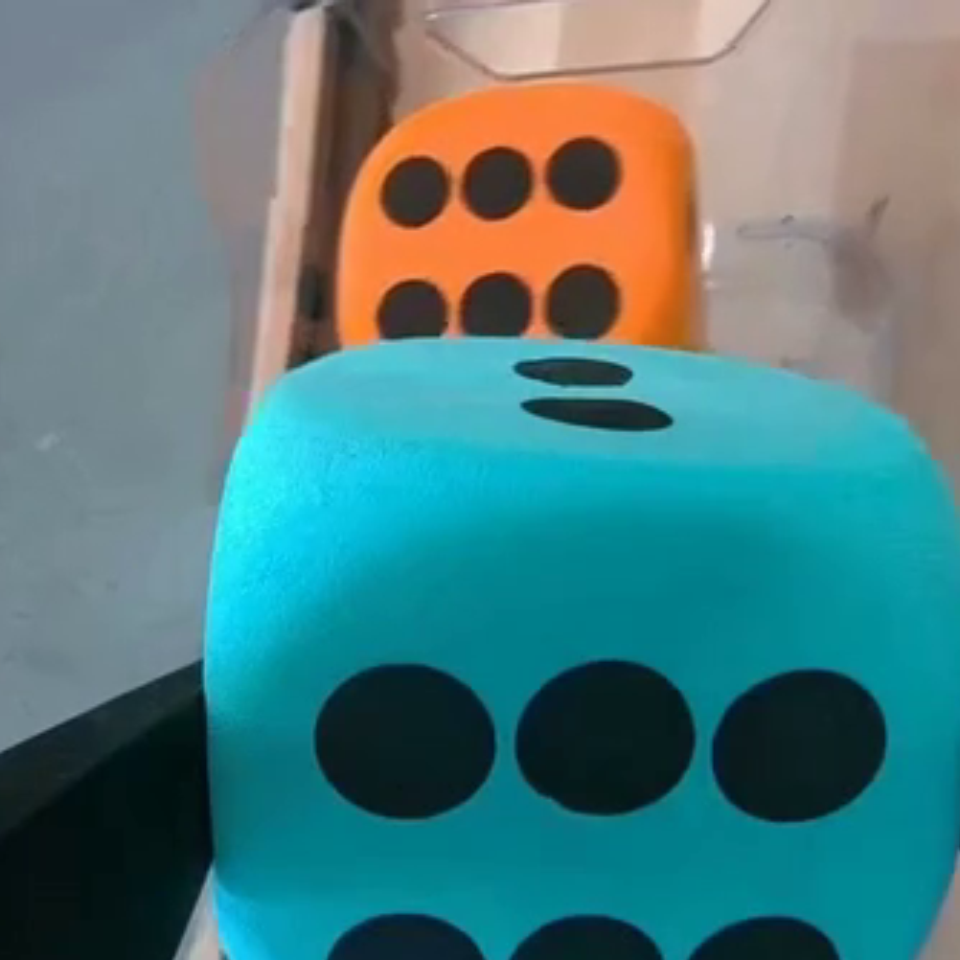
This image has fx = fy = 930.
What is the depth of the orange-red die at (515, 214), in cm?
20.9
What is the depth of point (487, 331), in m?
0.20
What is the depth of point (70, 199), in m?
1.37
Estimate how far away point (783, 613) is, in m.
0.09
